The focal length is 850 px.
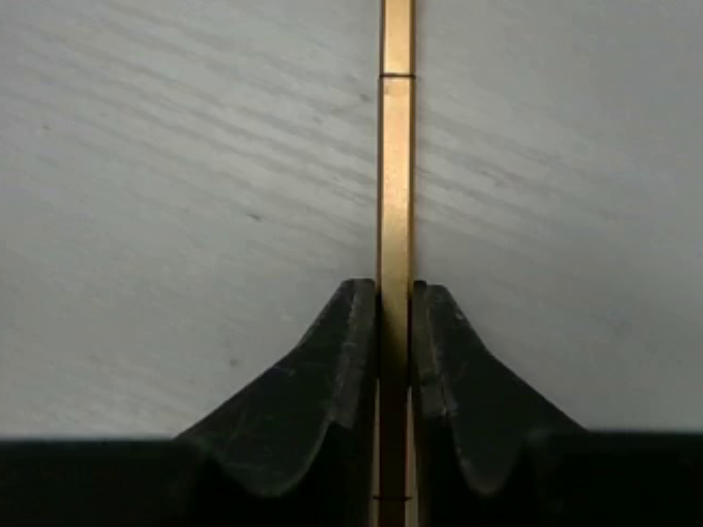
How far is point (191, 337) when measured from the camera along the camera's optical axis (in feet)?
0.50

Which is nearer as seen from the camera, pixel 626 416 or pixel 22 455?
pixel 22 455

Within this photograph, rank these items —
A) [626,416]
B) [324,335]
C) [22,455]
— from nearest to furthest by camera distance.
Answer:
[22,455] < [324,335] < [626,416]

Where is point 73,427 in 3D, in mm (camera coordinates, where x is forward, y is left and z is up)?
(154, 49, -29)

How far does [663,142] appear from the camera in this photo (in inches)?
5.87

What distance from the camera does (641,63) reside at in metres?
0.15

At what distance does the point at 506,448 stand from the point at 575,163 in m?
0.08

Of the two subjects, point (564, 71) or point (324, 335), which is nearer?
point (324, 335)

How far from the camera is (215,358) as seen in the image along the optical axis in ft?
0.50

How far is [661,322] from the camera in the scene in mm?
149

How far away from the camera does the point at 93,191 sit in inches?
6.07

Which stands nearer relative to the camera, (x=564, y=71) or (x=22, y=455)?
(x=22, y=455)

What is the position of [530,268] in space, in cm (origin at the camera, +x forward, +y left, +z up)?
(15.0, -3.2, -0.1)

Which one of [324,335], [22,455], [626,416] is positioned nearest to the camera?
[22,455]

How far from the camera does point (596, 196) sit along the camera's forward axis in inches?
5.89

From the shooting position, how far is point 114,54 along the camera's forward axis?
0.15 m

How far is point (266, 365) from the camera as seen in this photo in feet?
0.50

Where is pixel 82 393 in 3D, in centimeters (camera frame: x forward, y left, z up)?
(15.4, 4.7, -2.3)

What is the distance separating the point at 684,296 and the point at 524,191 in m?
0.03

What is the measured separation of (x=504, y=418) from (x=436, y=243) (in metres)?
0.07

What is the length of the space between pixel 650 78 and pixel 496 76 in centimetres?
2.8

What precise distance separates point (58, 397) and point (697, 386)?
4.45 inches
